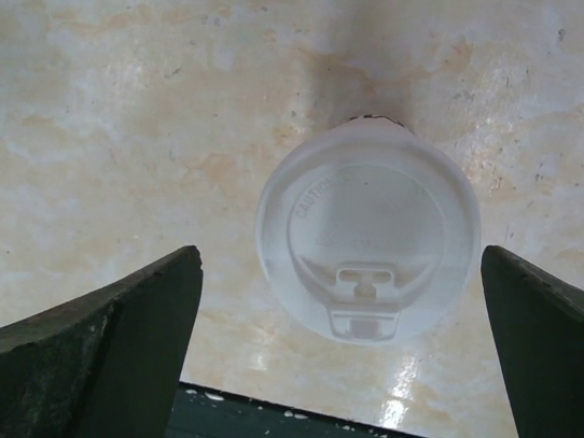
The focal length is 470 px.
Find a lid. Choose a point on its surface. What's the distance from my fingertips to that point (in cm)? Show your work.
Where the fingertips would meet: pixel (341, 253), depth ~ 14.9 cm
Lid: pixel (367, 224), depth ~ 17.1 cm
Ahead = object depth - fingertip depth = 17.1 - 14.9 = 2.2 cm
Right of the fingertips ~ 0.9 cm
Down from the fingertips ~ -0.8 cm
Total distance = sqrt(ahead**2 + right**2 + down**2) = sqrt(2.2**2 + 0.9**2 + (-0.8)**2) = 2.5 cm
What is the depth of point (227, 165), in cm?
29.3
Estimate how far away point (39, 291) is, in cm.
33.3
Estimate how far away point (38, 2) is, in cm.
26.6
